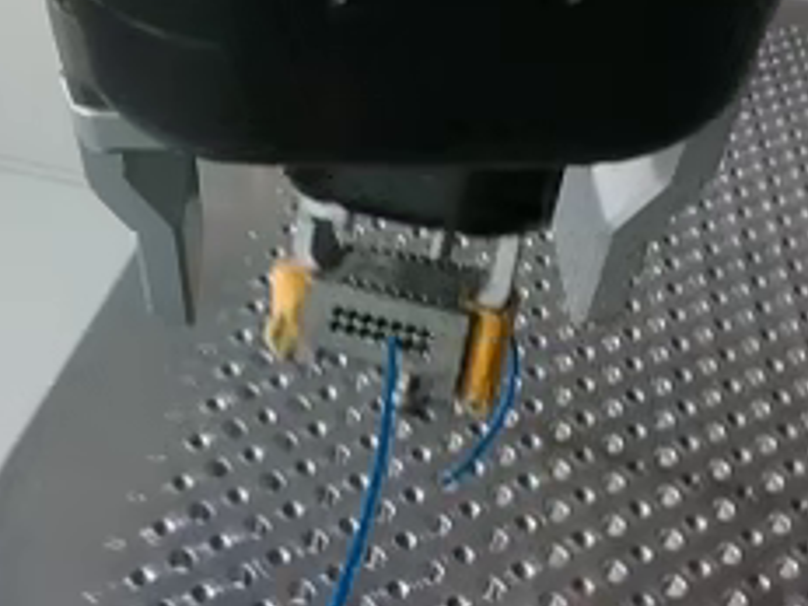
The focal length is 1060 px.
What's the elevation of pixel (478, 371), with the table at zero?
About 0.108 meters
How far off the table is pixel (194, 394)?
About 0.000 meters
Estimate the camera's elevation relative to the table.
About 0.296 meters
